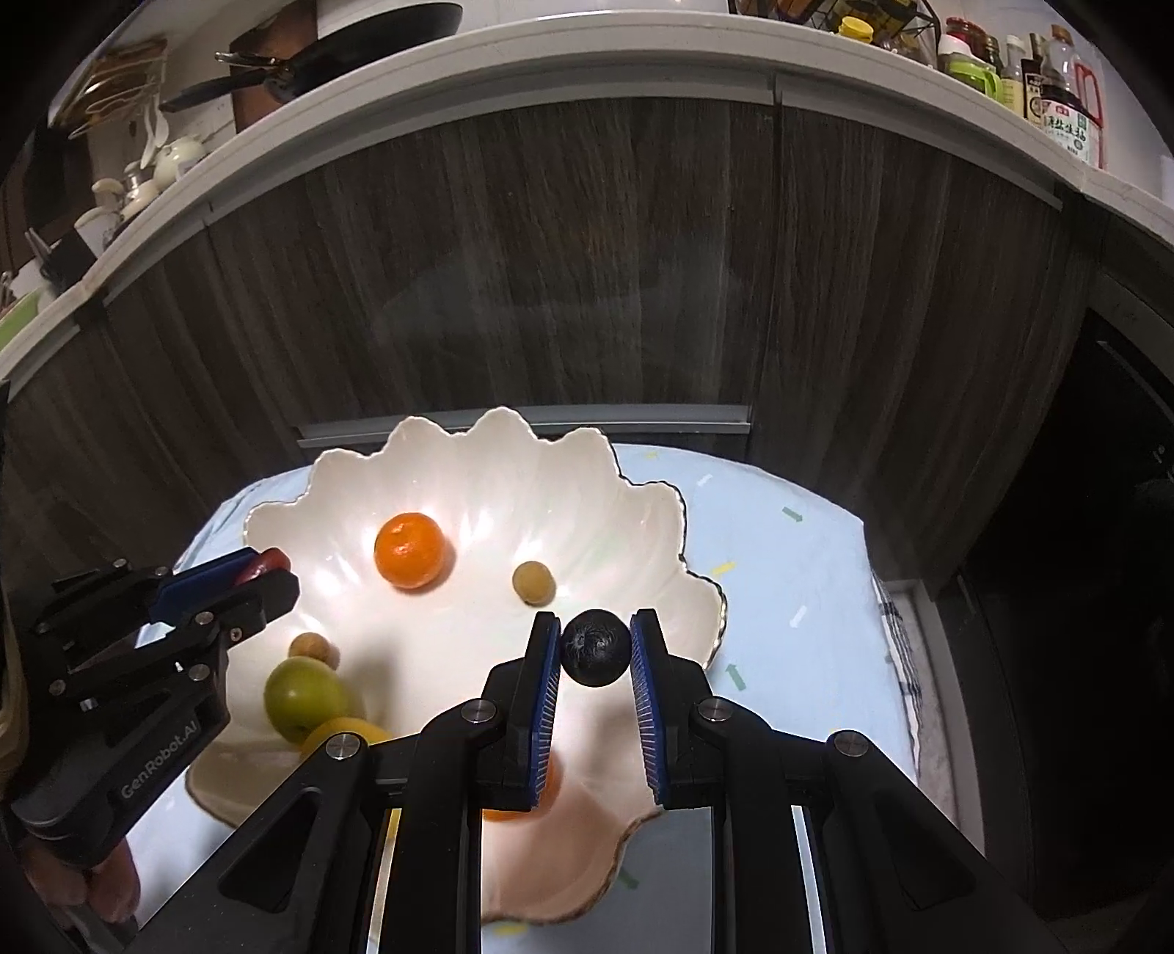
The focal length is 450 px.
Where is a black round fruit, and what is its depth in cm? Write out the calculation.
Location: (596, 641)
Edges: (595, 609), (595, 687)
Apparent size = 687 - 609 = 78 px
True size: about 2.1 cm
Distance from the camera = focal length * true size / apparent size = 450 * 2.1 / 78 = 12.1 cm
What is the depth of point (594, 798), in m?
0.159
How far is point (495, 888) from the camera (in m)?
0.123
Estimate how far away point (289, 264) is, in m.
0.342
